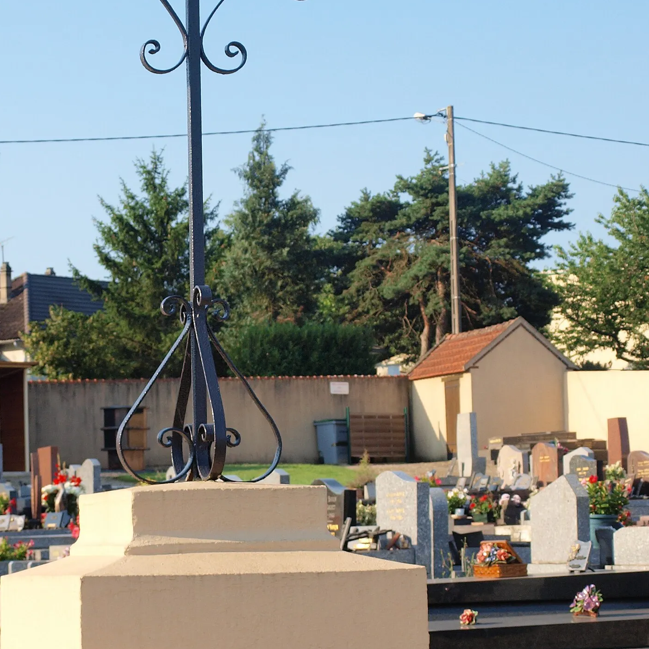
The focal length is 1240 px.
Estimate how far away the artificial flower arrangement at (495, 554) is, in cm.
1067.2
